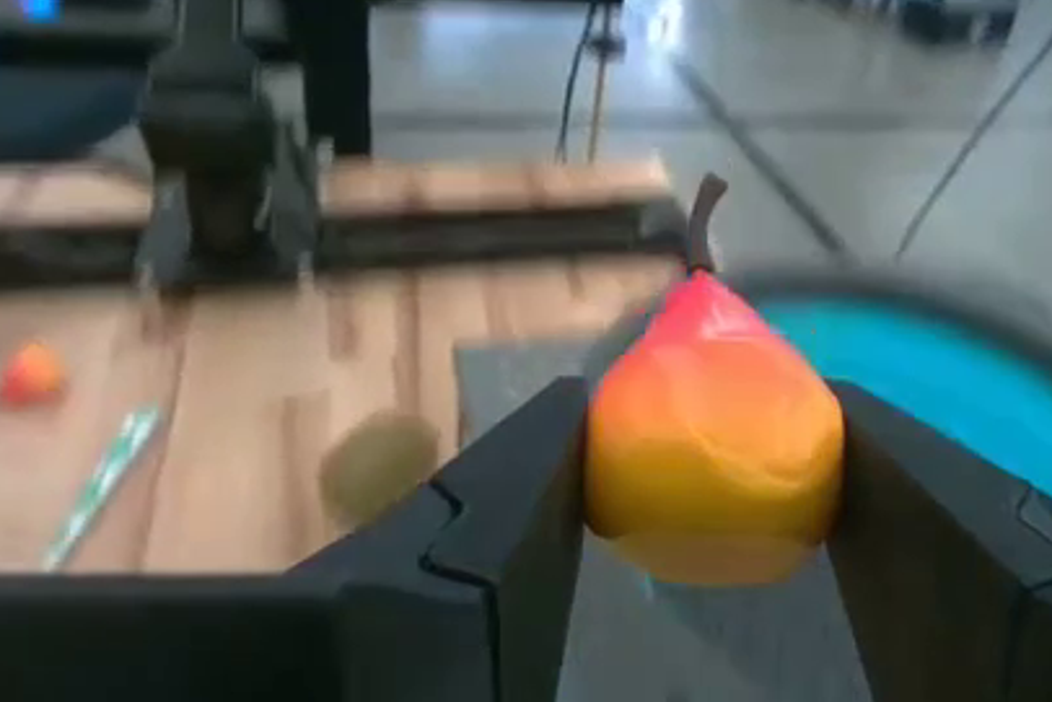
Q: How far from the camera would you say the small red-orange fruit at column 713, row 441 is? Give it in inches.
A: 3.5 in
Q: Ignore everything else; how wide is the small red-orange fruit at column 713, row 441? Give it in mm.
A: 30 mm
